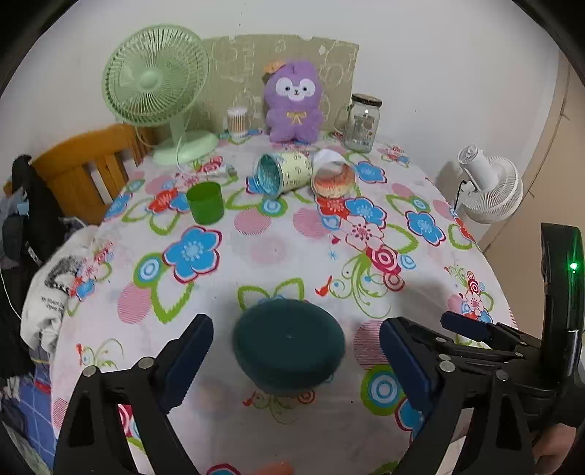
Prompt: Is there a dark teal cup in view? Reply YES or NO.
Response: YES

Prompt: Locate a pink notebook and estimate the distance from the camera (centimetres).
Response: The camera can't see the pink notebook from here.

